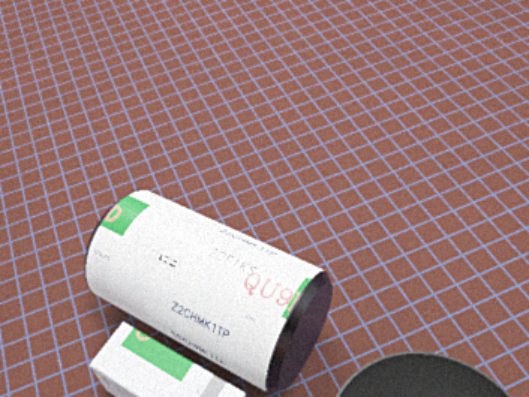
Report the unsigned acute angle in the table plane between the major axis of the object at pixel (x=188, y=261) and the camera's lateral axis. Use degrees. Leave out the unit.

30

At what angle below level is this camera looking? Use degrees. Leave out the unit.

51

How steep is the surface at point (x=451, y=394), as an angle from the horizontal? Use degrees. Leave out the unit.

55

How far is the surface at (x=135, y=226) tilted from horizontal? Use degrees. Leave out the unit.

5

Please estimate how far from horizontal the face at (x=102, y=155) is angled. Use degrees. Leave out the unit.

0

